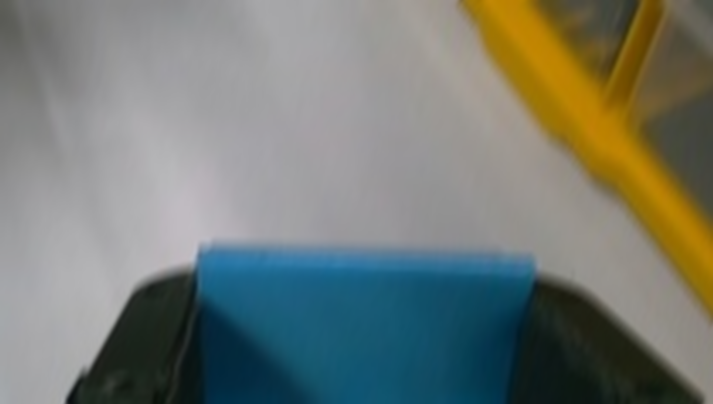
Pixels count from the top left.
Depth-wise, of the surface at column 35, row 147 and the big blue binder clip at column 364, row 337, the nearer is the big blue binder clip at column 364, row 337.
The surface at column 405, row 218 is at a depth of 27.5 cm.
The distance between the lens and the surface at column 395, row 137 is 29.3 cm.
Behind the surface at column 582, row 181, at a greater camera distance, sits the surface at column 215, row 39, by 4.6 cm.
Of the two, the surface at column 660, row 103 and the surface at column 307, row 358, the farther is the surface at column 660, row 103.
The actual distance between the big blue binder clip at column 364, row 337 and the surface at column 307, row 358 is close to 0.7 cm.
